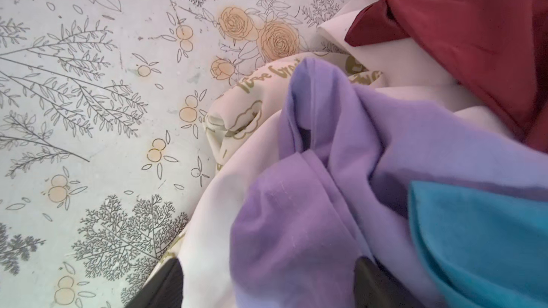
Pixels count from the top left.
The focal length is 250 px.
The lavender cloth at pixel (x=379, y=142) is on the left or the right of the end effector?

Hmm, right.

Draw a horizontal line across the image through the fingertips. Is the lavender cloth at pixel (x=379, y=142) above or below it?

In the image, the lavender cloth at pixel (x=379, y=142) is above the fingertips.

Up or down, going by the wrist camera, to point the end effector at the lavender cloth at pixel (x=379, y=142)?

Up, as the camera sees it.

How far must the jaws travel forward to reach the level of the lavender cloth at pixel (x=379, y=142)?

About 33 millimetres, forward only.

